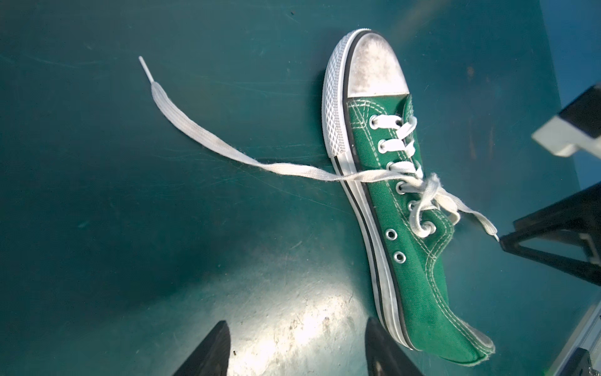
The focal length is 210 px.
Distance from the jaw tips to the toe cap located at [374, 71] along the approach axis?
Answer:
12.0 centimeters
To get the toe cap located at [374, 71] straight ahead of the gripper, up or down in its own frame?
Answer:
up
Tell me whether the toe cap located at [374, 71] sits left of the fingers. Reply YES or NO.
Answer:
NO
